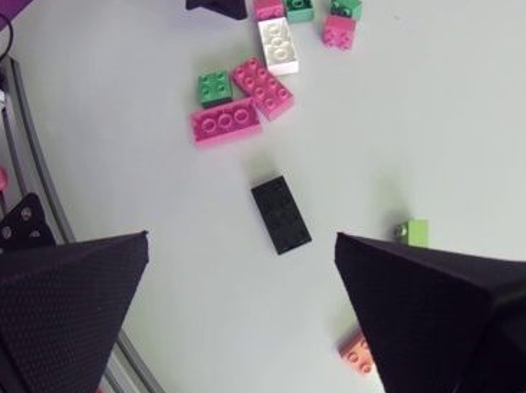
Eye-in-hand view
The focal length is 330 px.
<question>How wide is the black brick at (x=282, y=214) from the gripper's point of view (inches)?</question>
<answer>1.3 inches</answer>
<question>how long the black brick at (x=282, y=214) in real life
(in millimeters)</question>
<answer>66 millimeters</answer>
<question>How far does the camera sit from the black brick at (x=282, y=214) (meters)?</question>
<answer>0.275 meters</answer>
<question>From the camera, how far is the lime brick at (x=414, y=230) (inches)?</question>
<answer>9.4 inches</answer>
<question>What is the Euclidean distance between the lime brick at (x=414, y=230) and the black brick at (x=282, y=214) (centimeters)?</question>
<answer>11.4 centimeters</answer>
